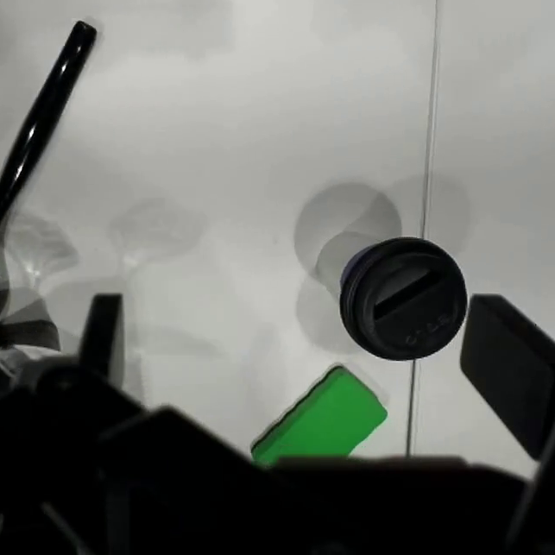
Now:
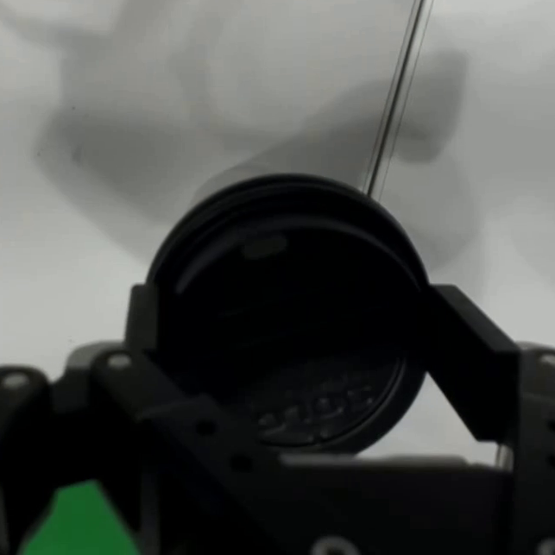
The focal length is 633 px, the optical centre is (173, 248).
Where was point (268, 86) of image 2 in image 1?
[364, 185]
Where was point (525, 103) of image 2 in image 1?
[490, 166]
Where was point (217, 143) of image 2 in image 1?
[344, 218]
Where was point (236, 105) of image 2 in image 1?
[350, 197]
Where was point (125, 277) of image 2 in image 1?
[307, 297]
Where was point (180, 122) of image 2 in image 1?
[324, 211]
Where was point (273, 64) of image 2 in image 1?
[365, 174]
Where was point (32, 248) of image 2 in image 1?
[257, 292]
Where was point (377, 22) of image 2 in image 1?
[411, 144]
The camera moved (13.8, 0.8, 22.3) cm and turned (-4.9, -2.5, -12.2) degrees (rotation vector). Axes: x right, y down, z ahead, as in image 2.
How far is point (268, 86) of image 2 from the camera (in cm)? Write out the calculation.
Match in image 1: (364, 185)
Lens distortion: small
Corrected for the turn = (364, 185) rotated by (4.9, 2.5, 12.2) degrees = (411, 175)
Parallax in x = 411 - 268 = 143 px
Pixels from centre = 411 - 173 = 238 px
Depth = (focal length * move right - pixels from centre * move ahead) / parallax = (633 * 13.8 - 238 * 22.3) / 143 = (8735.4 - 5307.4) / 143 = 3428 / 143 = 24.0 cm
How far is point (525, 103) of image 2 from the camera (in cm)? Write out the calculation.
Match in image 1: (490, 166)
Lens distortion: small
Corrected for the turn = (490, 166) rotated by (4.9, 2.5, 12.2) degrees = (545, 183)
Parallax in y = 183 - 103 = 80 px
Pixels from centre = 183 - 248 = -65 px
Depth = (focal length * move down - pixels from centre * move ahead) / parallax = (633 * 0.8 - (-65) * 22.3) / 80 = (506.4 - (-1449.5)) / 80 = 1955.9 / 80 = 24.4 cm
